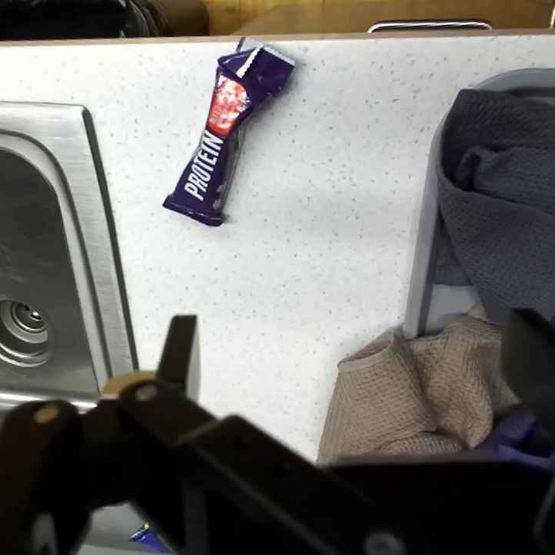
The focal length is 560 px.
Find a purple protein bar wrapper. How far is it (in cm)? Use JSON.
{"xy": [255, 70], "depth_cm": 38.2}
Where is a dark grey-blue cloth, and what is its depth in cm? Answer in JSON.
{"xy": [543, 168], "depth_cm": 36.5}
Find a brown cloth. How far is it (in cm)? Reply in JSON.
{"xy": [419, 395], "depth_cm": 44.2}
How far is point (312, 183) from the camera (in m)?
0.435
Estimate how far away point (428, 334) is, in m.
0.477
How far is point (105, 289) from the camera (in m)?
0.520
